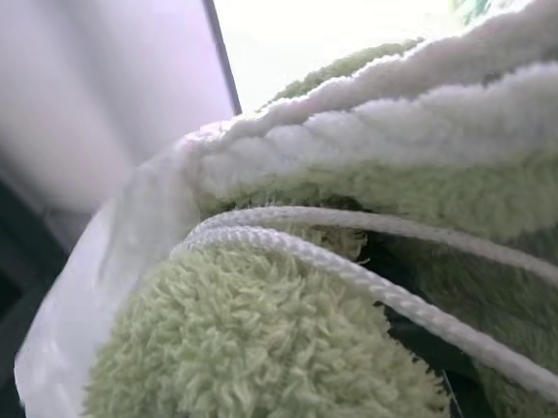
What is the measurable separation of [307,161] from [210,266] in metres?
0.024

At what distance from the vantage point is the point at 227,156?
8.0 centimetres

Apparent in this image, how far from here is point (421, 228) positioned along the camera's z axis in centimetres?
6.9

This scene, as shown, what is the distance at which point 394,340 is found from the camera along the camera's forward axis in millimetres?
59

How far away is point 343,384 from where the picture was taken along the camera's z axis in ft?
0.174

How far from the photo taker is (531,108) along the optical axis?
67 mm

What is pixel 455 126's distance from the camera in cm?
6.3

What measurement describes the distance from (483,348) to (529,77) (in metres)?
0.046

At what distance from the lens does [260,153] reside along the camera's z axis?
0.073 m

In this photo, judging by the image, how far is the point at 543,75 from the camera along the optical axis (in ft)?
0.216

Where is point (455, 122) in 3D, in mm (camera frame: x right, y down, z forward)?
(29, -14, 62)

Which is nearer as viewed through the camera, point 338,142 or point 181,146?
point 338,142

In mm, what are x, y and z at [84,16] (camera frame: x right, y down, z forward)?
(-433, -429, 842)

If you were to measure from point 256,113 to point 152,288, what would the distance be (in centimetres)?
3.8

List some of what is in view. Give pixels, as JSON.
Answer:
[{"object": "towel", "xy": [287, 368]}]

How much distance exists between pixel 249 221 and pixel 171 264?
1.6 cm

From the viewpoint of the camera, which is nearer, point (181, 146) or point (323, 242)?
point (323, 242)
